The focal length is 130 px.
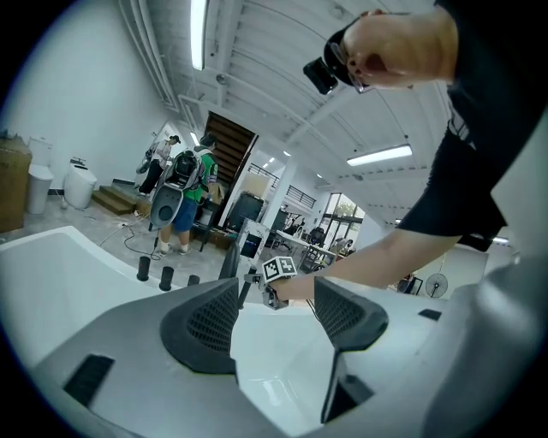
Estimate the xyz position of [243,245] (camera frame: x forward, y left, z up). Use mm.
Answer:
(2247, 607, -489)

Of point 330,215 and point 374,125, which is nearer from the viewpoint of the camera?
point 374,125

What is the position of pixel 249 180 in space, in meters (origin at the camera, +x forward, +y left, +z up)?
(4.302, 0.961, 1.274)

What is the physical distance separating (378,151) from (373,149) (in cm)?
44.6

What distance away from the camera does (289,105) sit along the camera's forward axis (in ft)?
6.054

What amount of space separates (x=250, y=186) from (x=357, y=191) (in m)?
3.530

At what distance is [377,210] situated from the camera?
13.839 ft

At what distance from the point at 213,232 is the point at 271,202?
4.511 feet

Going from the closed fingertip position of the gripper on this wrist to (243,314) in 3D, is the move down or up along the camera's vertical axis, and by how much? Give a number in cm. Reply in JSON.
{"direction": "down", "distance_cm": 35.4}

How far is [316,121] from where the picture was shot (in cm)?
180.1

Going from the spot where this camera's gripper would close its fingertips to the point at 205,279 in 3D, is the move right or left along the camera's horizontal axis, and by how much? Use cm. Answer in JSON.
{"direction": "left", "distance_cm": 86.9}

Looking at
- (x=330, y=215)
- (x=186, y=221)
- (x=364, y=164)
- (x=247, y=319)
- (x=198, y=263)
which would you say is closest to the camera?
(x=247, y=319)

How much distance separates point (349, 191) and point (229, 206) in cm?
353.8

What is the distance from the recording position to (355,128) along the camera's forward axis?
5.647 feet

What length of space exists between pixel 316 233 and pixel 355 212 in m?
2.048

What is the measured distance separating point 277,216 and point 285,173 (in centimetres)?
104.5

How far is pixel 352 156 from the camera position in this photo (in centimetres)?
242.3

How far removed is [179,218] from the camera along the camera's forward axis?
130.4 cm

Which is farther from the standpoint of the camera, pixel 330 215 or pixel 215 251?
pixel 330 215

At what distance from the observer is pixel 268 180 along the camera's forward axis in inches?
162.31

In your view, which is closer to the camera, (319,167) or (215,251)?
(215,251)

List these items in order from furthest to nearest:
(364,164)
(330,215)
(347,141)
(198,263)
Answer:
1. (330,215)
2. (364,164)
3. (347,141)
4. (198,263)

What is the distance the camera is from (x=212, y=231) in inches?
96.12

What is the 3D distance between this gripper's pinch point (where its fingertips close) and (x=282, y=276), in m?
0.282

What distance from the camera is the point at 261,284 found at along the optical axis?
0.377m

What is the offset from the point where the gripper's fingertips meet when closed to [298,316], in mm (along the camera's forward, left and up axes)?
(477, -103, -470)

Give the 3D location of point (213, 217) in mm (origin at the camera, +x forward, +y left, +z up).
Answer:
(1980, 1040, 2)
